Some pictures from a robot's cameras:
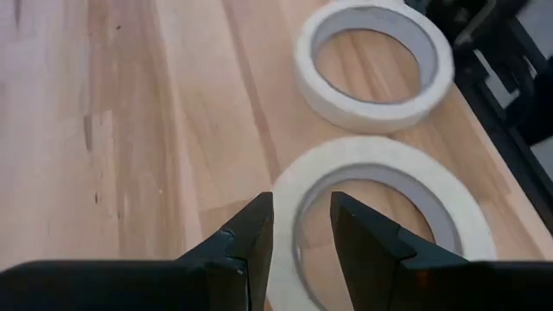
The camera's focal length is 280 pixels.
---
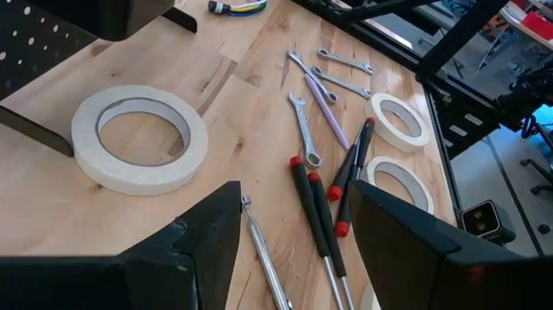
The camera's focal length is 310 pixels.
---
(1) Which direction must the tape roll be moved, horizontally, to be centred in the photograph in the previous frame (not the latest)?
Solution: left
